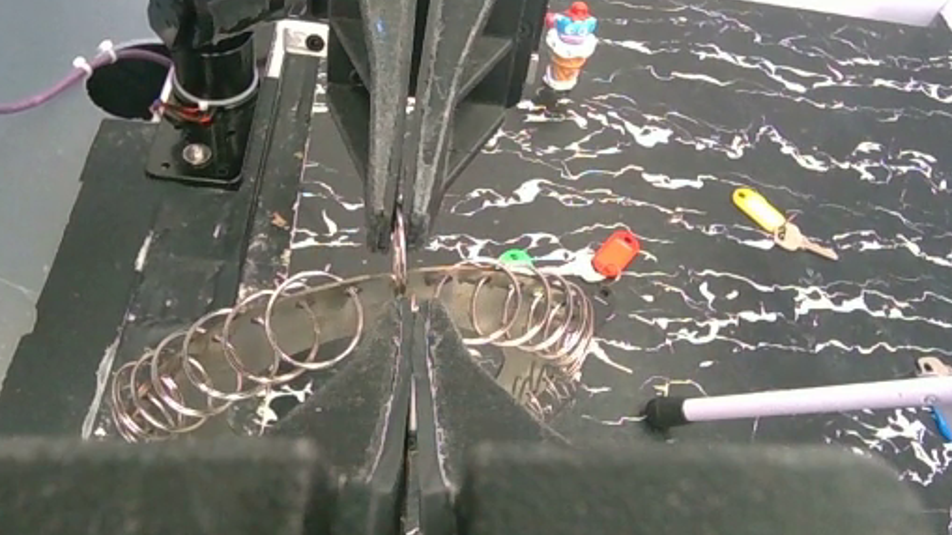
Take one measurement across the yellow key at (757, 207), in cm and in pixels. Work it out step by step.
Real span ≈ 4.6 cm
Opposite edges: (735, 189), (780, 226)
Apparent span = √((780 - 735)² + (226 - 189)²) = 58 px
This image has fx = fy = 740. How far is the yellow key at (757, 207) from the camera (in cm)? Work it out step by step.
Depth = focal length · real span / apparent span = 740 · 4.6 / 58 = 58.7 cm
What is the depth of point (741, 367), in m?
0.504
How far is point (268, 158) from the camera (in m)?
0.566
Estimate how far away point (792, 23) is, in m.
0.791
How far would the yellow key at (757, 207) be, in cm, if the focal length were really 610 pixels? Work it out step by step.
Depth = focal length · real span / apparent span = 610 · 4.6 / 58 = 48.4 cm
